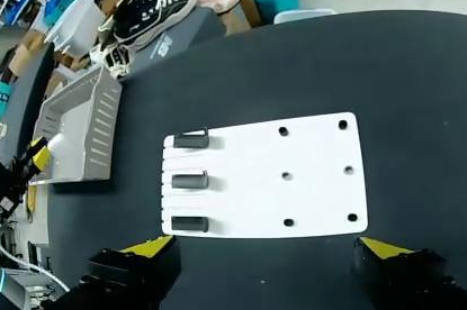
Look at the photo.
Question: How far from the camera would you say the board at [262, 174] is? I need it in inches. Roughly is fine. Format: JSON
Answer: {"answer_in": 13}

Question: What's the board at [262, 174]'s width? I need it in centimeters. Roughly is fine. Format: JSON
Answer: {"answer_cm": 16}

